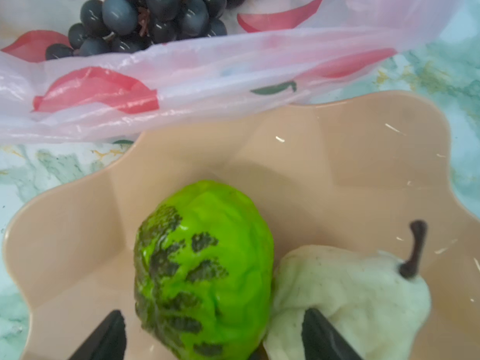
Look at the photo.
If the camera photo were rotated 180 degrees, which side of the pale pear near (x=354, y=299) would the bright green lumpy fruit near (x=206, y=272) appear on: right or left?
right
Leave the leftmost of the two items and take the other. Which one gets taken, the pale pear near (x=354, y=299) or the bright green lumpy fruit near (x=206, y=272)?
the pale pear
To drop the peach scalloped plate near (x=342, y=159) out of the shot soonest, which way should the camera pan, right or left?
left
